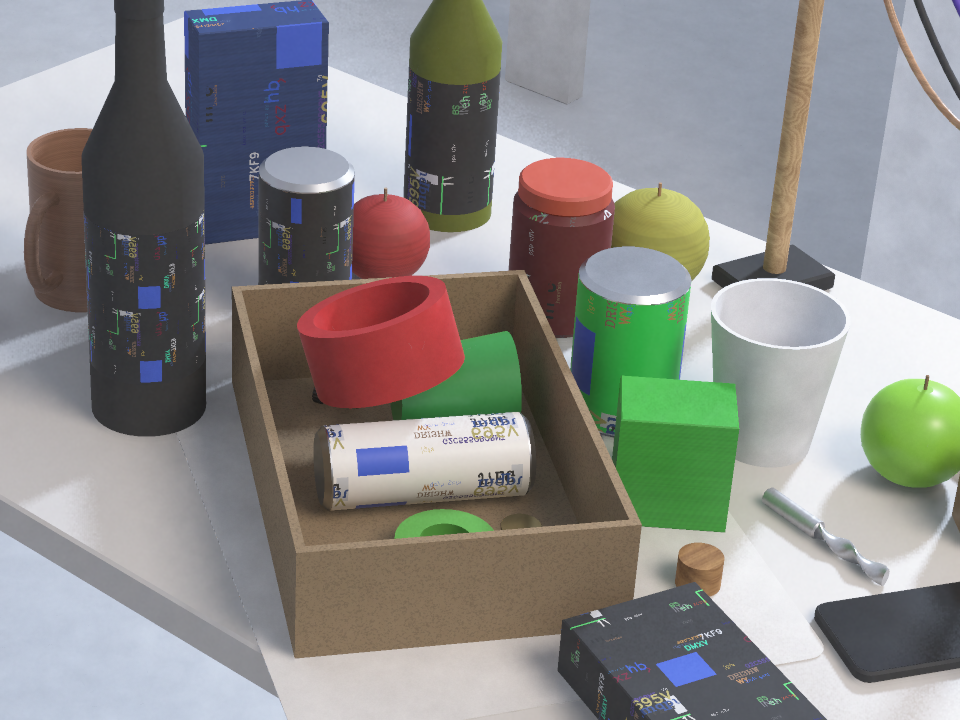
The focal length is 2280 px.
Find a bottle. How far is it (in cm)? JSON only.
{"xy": [144, 241], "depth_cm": 142.0}
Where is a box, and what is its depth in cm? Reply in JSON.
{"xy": [677, 450], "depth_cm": 140.8}
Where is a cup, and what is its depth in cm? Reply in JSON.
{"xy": [773, 373], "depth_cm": 145.7}
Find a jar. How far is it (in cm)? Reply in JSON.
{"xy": [560, 231], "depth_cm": 158.0}
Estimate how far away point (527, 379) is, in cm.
154.6
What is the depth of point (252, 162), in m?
1.700
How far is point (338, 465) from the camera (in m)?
1.399
